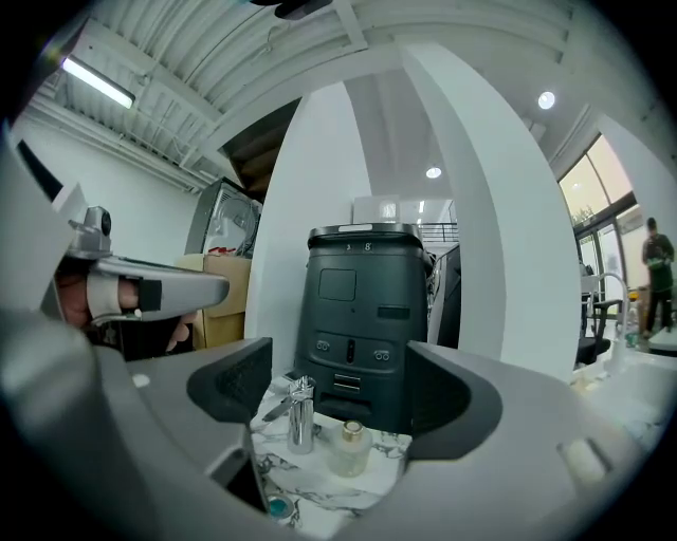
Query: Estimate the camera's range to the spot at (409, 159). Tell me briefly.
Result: About 4.082m.
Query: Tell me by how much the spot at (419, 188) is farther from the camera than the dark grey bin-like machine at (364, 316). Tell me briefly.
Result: Looks like 4.389m.
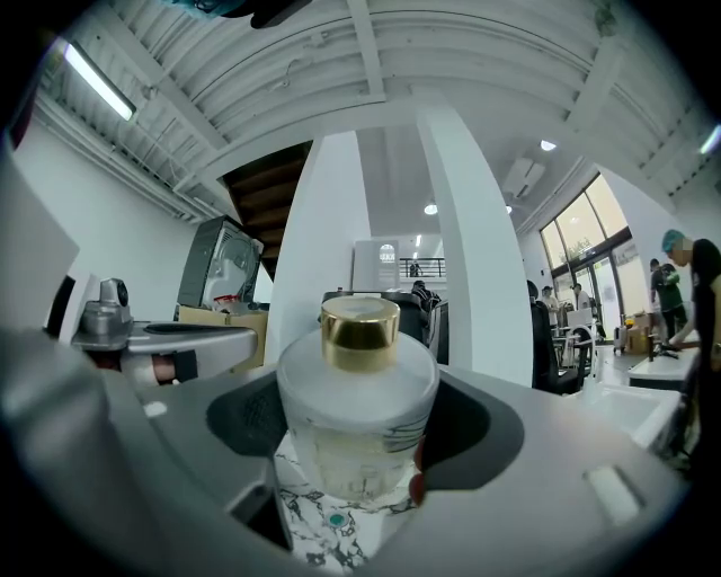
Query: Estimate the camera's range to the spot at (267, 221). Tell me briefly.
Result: About 1.956m.
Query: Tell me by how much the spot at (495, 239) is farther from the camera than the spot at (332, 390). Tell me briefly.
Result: Looks like 0.406m.
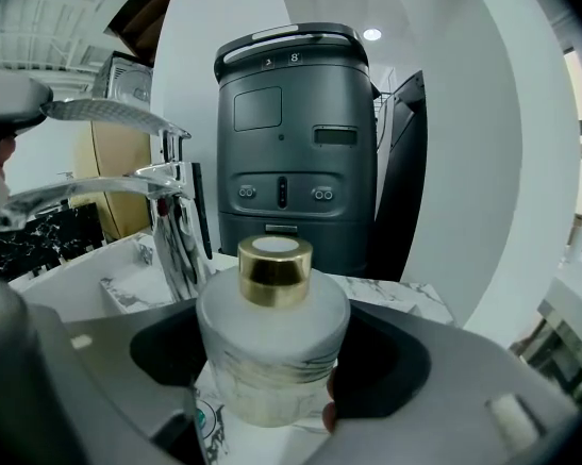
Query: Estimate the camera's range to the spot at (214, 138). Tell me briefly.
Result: About 0.647m.
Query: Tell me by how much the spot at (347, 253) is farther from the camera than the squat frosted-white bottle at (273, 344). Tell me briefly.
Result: Looks like 0.434m.
